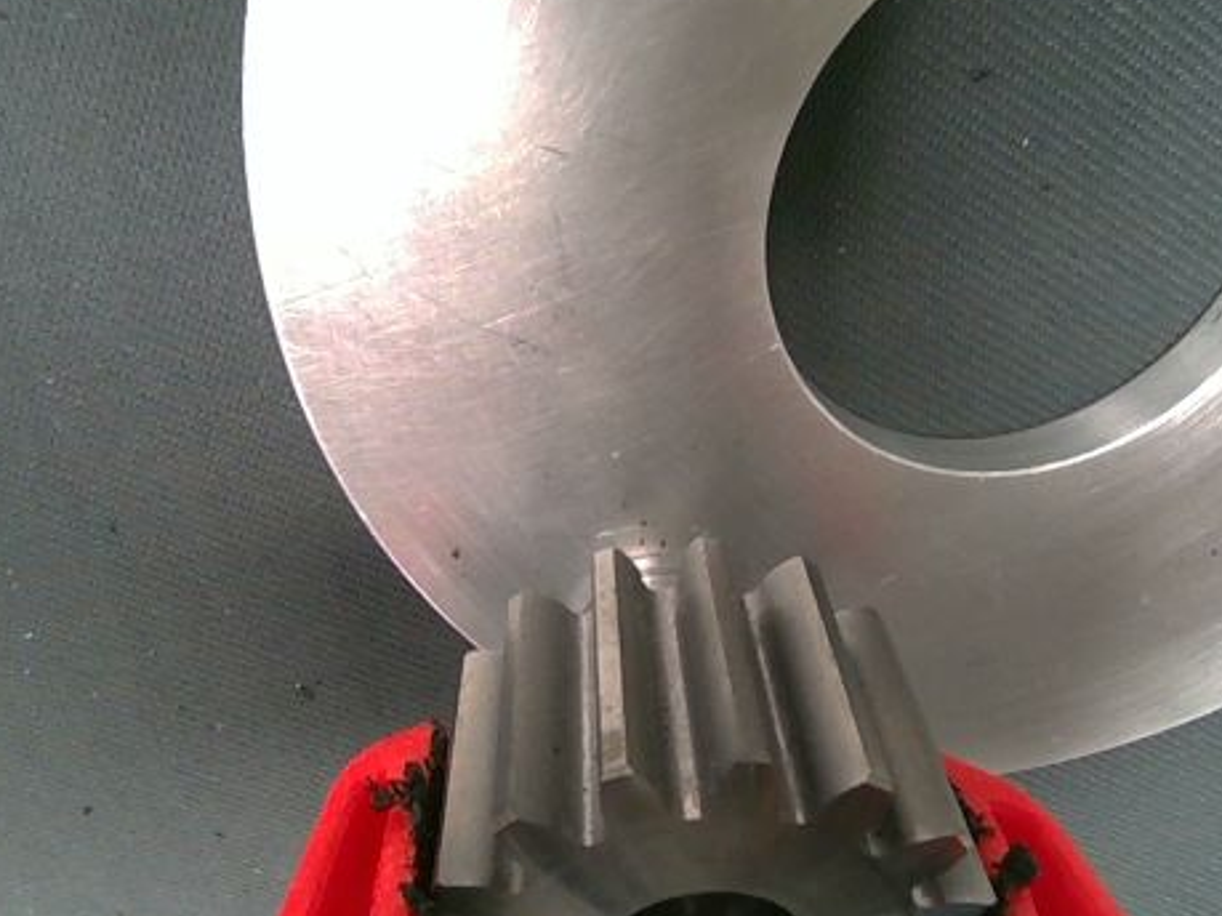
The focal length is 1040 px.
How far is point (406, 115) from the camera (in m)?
0.082
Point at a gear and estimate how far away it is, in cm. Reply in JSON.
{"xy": [712, 872], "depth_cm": 7.3}
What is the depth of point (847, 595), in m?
0.109
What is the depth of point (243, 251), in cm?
9.4
